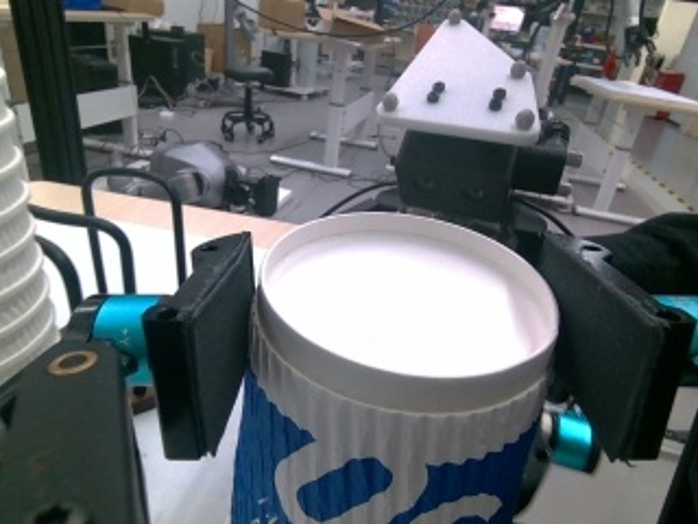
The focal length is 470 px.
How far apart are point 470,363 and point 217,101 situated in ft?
13.76

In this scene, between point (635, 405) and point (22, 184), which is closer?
point (635, 405)

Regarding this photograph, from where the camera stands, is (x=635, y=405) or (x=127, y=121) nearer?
(x=635, y=405)

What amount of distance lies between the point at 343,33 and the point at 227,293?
2400 mm

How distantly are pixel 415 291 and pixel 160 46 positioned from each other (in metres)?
4.23

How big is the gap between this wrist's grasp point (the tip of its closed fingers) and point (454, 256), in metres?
0.02

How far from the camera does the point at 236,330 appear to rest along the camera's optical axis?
0.298ft

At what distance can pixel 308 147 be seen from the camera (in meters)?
3.20

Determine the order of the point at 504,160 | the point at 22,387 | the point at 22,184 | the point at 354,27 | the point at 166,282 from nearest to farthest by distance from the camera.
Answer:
the point at 22,387 < the point at 504,160 < the point at 22,184 < the point at 166,282 < the point at 354,27

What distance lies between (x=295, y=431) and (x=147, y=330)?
3.1 cm

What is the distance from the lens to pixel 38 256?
198mm

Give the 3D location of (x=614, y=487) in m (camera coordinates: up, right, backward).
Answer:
(-0.142, 0.166, -0.294)

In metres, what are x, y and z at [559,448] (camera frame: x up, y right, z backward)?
(-0.053, 0.060, -0.134)

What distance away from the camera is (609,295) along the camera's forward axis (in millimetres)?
81

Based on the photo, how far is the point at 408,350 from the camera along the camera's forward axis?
84 mm

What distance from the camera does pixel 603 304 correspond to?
3.25 inches

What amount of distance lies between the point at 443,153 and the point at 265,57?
14.347 feet

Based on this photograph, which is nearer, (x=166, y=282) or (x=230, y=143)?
(x=166, y=282)

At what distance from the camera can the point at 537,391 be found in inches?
3.20

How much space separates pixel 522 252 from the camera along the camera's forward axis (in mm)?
180

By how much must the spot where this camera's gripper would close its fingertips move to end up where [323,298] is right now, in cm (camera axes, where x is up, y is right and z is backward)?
(-0.1, -1.6, 1.8)

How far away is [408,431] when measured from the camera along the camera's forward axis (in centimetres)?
7.5

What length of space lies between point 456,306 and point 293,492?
47 mm

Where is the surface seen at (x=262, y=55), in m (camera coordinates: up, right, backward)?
(1.797, -0.751, -4.098)

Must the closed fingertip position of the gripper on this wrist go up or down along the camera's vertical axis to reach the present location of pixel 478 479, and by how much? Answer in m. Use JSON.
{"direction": "down", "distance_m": 0.031}

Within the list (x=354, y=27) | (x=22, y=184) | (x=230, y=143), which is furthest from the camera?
(x=230, y=143)

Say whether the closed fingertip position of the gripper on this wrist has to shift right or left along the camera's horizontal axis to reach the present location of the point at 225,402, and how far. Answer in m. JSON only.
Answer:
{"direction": "left", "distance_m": 0.034}
